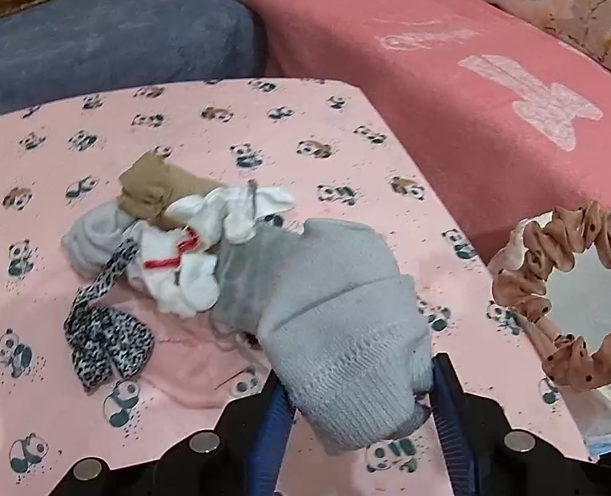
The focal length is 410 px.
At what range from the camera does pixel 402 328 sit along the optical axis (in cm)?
10.4

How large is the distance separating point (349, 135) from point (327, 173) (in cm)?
7.3

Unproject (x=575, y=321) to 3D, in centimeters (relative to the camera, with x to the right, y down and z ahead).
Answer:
(36.4, 10.0, 46.4)

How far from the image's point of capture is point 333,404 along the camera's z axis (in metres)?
0.095

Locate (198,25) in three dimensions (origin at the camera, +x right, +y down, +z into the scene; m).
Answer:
(-0.201, -0.391, 0.634)

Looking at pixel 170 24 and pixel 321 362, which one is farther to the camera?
pixel 170 24

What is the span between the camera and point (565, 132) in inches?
18.30

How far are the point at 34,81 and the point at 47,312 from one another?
411 mm

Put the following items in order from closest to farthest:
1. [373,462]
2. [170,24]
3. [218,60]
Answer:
[373,462] → [170,24] → [218,60]

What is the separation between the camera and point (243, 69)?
754 millimetres

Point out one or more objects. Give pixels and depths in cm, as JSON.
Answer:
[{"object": "grey sock", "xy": [328, 304], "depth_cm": 10.4}, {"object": "pink blanket", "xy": [488, 104], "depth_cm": 46.4}]

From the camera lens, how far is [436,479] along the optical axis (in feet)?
0.715

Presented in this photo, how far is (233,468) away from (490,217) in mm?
511

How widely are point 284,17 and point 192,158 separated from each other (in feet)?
1.364

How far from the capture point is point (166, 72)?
2.051ft

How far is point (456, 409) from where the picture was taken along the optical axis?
0.278 ft

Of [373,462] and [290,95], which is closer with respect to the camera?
[373,462]

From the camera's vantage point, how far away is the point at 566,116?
0.507 m
